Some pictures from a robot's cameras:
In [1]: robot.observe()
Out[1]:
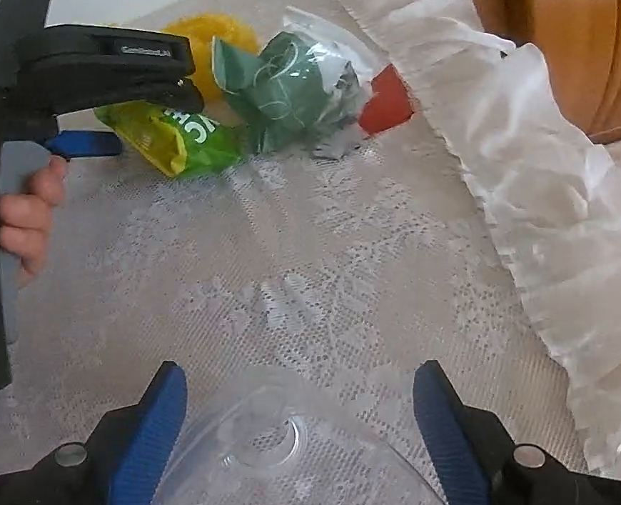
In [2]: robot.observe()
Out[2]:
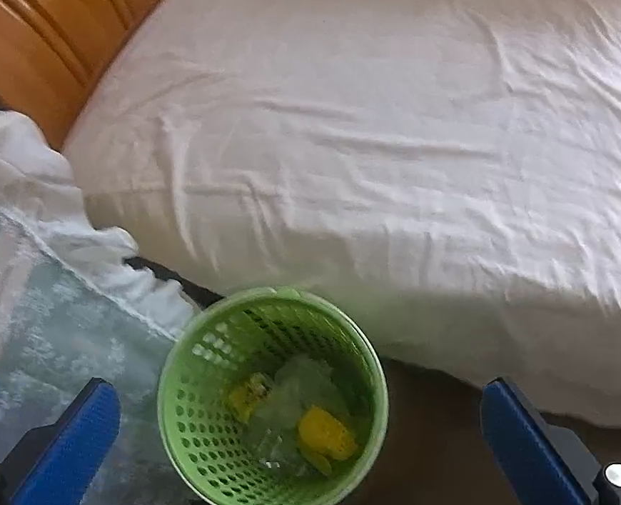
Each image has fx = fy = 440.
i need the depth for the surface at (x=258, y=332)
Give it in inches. 23.3 inches or so.
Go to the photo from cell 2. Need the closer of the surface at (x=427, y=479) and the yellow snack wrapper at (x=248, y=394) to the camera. Pretty sure it's the yellow snack wrapper at (x=248, y=394).
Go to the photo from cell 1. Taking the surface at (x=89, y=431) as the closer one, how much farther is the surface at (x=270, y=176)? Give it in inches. The surface at (x=270, y=176) is 2.4 inches farther back.
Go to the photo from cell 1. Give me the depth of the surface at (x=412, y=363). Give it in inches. Around 7.2 inches.
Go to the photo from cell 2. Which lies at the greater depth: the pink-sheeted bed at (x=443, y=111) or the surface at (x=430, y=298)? The pink-sheeted bed at (x=443, y=111) sits farther back.
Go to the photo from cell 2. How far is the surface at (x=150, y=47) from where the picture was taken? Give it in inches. It's 32.6 inches away.
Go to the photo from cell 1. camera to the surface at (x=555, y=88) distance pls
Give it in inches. About 17.9 inches.
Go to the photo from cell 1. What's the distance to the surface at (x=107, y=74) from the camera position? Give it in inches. About 6.2 inches.
